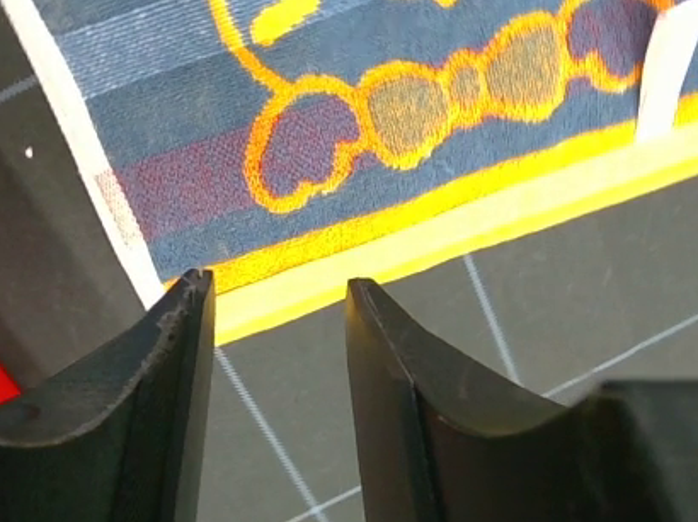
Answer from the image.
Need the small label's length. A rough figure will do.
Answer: Roughly 2 inches.
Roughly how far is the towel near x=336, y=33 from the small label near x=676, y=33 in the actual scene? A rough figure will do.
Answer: Roughly 5 inches.
